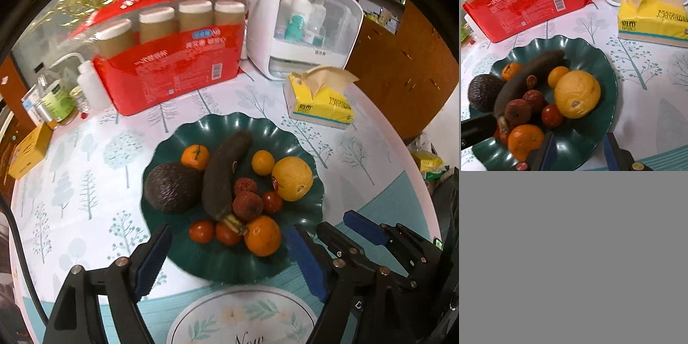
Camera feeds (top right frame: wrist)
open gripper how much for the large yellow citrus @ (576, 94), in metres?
I'd put it at 0.053m.

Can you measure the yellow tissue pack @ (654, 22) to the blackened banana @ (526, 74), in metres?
Around 0.213m, point to point.

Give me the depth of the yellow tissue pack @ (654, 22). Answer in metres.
The camera is 0.206m from the yellow tissue pack @ (654, 22).

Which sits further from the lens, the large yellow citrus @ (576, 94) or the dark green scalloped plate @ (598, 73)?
That would be the dark green scalloped plate.

